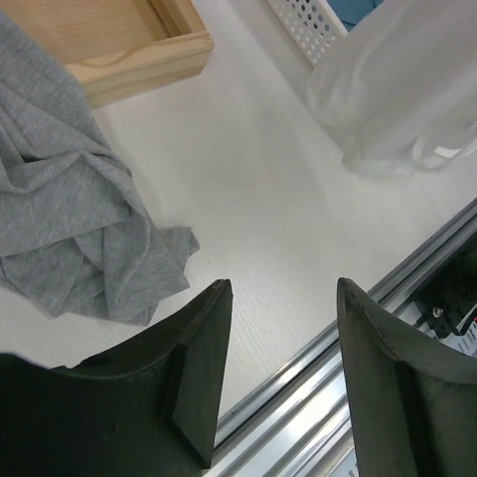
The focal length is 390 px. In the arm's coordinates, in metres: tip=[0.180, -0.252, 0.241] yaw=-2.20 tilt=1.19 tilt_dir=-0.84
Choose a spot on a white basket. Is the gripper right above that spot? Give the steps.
White basket: at (311, 22)
Spot straight below the gripper: (166, 321)
Offset right in the image ≈ 0.118 m
Offset up in the image ≈ 0.324 m
Image right, in the arm's axes = (cos(yaw), sin(yaw)) = (cos(-2.20), sin(-2.20)) = (-0.589, -0.808)
Image up, in the arm's axes = (-sin(yaw), cos(yaw)) = (0.808, -0.589)
Move = offset right × image right + offset up × image up = 0.118 × (-0.589, -0.808) + 0.324 × (0.808, -0.589) = (0.192, -0.286) m
New position = tip + move = (0.180, -0.252) + (0.192, -0.286) = (0.372, -0.538) m
Length of the move = √(0.192² + (-0.286)²) = 0.344 m
Lined up (within 0.02 m)? 0.344 ≥ 0.02, so no
